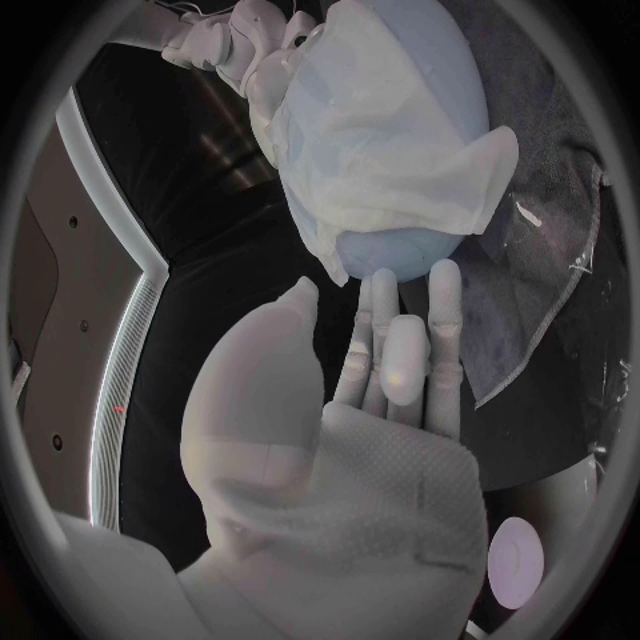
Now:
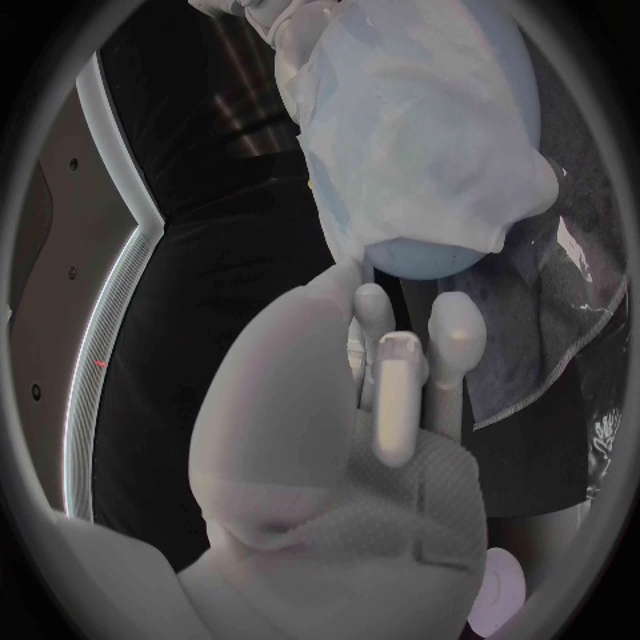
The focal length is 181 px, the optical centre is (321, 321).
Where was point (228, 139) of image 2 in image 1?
[221, 175]
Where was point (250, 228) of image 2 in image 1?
[252, 258]
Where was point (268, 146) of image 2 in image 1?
[260, 175]
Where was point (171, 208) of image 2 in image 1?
[173, 251]
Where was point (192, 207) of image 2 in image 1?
[194, 246]
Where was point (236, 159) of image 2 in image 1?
[231, 194]
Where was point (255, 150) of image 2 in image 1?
[247, 181]
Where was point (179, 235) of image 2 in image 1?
[184, 275]
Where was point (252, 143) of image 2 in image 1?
[244, 175]
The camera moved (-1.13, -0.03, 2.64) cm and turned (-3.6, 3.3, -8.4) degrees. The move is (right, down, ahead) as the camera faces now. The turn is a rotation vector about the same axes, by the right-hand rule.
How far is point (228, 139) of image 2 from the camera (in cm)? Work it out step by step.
In image 1: (221, 175)
Lens distortion: too large to triangulate
Depth by eye ≈ 82.4 cm
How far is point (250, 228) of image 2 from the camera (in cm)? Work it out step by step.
In image 1: (252, 258)
Lens distortion: too large to triangulate
Depth by eye ≈ 94.0 cm
